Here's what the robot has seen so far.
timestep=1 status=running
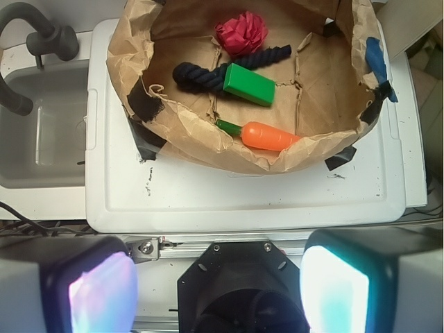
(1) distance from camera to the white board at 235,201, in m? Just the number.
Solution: 0.278
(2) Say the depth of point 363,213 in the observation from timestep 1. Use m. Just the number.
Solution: 0.271
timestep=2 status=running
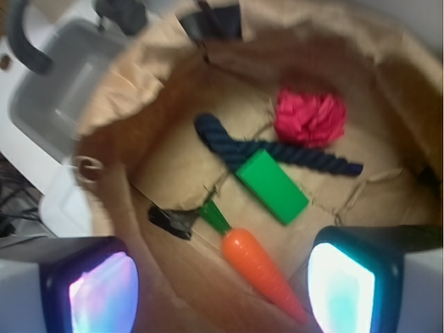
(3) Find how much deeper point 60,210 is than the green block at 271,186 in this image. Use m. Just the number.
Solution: 0.068
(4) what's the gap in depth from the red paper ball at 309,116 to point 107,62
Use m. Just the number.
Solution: 0.190
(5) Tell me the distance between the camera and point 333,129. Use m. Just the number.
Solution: 0.183
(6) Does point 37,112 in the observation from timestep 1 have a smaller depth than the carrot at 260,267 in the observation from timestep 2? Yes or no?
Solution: no
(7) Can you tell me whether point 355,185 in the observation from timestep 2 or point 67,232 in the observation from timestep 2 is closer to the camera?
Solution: point 355,185 in the observation from timestep 2
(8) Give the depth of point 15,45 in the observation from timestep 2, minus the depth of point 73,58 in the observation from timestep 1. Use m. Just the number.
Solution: -0.139
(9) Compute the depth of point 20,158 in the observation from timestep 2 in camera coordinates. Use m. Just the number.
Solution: 0.306
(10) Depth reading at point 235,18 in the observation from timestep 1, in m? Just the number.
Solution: 0.290
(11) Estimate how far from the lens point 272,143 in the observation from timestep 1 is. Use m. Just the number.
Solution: 0.260
